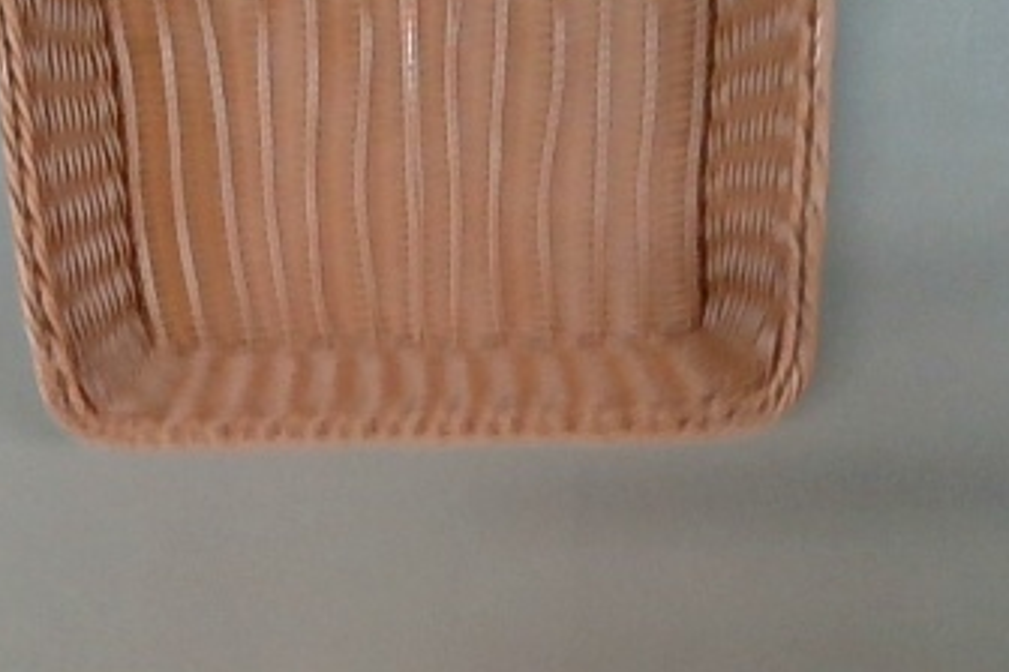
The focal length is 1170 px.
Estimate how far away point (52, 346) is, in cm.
51.6
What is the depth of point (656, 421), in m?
0.52
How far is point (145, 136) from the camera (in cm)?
54.3
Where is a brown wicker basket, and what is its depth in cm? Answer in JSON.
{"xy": [406, 136], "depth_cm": 54.1}
